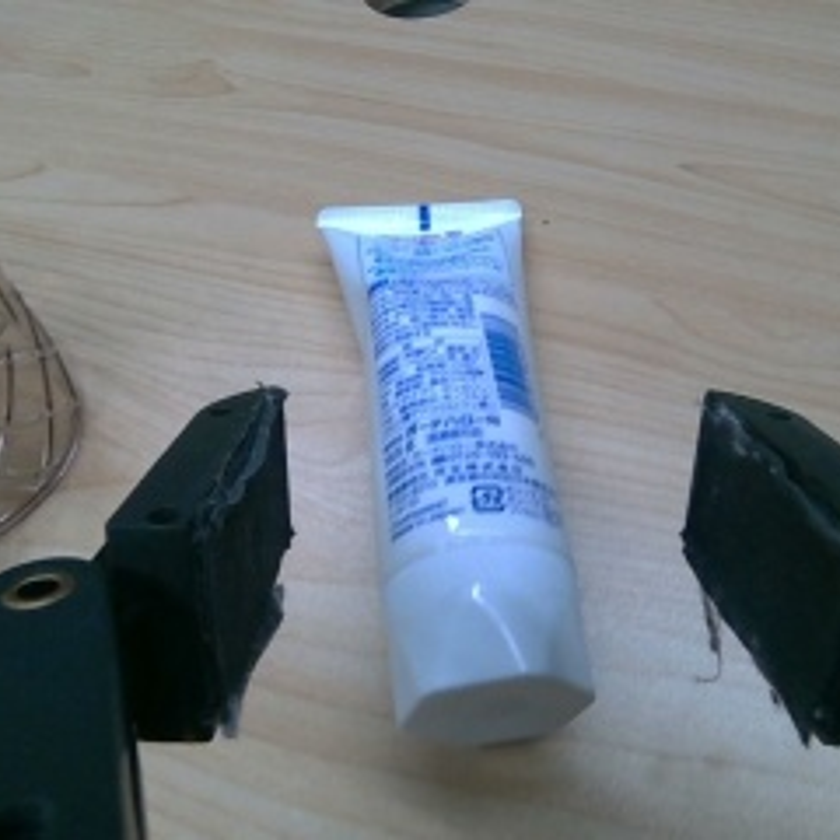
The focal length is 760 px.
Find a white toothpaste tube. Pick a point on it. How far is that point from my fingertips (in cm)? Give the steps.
Where the fingertips would meet: pixel (489, 464), depth ≈ 11.2 cm
White toothpaste tube: pixel (488, 663), depth ≈ 12.6 cm
Ahead = object depth - fingertip depth = 12.6 - 11.2 = 1.4 cm
Right of the fingertips ≈ 0.1 cm
Down from the fingertips ≈ 3.4 cm
Total distance = √(ahead² + right² + down²) = √(1.4² + 0.1² + 3.4²) = 3.7 cm
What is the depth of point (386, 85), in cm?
28.9
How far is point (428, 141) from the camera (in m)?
0.268
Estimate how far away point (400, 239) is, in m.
0.214
